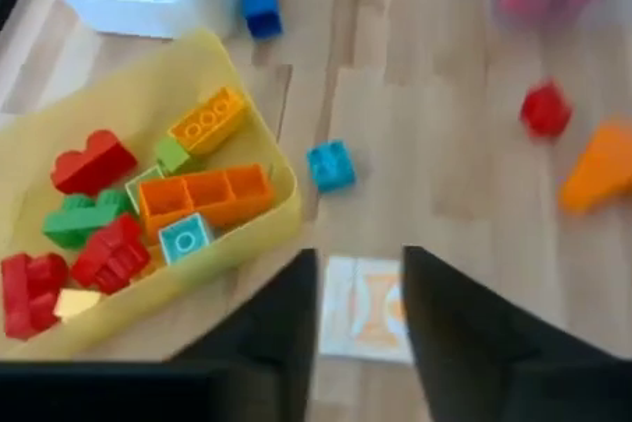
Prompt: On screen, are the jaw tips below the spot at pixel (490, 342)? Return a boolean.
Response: false

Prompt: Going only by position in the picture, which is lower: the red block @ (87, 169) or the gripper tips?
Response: the gripper tips

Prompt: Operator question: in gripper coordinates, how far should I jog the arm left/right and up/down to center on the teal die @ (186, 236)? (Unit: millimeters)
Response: left by 109 mm, down by 90 mm

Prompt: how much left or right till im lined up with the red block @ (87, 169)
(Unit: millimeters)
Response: left by 209 mm

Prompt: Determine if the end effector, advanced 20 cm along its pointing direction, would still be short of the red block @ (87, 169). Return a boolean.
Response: true

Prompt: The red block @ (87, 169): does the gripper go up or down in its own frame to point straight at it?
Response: down

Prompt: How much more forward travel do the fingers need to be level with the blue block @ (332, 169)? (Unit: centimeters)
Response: 24.3 cm

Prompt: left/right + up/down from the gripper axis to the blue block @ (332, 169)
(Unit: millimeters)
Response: left by 3 mm, down by 55 mm

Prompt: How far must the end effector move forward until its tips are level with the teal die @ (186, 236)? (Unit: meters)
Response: 0.196 m

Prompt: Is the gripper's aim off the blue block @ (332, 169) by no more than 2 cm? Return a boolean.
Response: false

